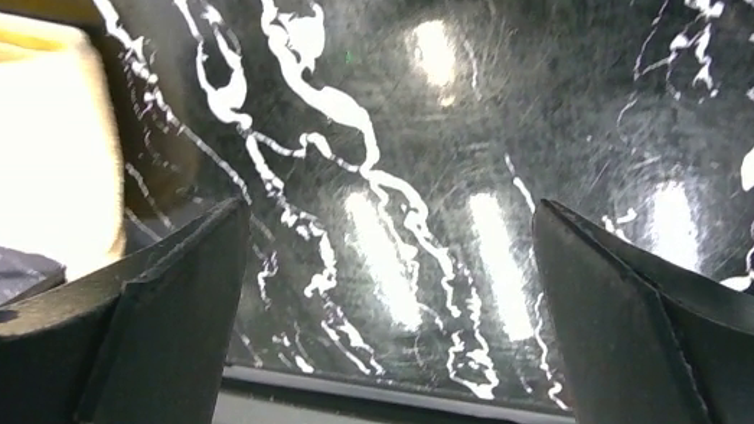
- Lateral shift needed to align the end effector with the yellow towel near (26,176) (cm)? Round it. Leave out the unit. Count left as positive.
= 17
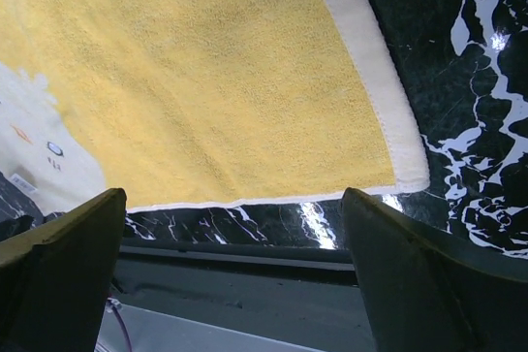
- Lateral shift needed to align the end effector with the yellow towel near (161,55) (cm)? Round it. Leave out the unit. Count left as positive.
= 4
